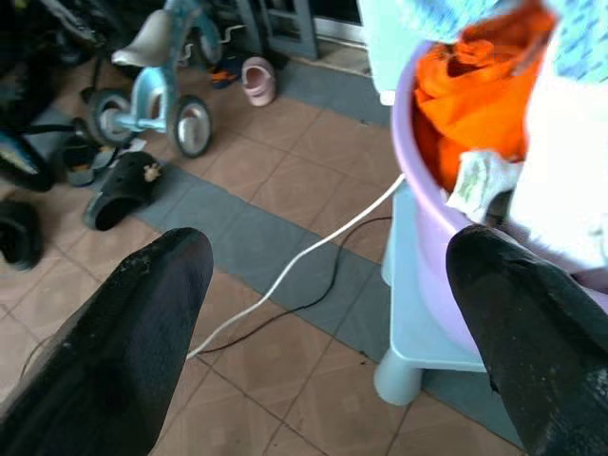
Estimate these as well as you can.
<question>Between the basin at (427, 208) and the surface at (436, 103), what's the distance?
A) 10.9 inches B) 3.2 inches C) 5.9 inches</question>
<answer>B</answer>
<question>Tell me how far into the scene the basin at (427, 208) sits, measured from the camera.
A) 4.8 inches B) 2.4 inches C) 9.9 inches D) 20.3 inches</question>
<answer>C</answer>
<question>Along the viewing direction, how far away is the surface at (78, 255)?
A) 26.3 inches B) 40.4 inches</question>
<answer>B</answer>
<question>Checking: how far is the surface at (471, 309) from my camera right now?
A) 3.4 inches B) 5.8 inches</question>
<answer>A</answer>
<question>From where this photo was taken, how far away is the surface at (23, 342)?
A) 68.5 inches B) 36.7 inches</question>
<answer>B</answer>
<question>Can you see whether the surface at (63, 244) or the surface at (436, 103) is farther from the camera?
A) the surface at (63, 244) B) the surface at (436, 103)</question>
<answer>A</answer>
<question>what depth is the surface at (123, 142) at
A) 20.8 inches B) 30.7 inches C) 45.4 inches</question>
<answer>C</answer>
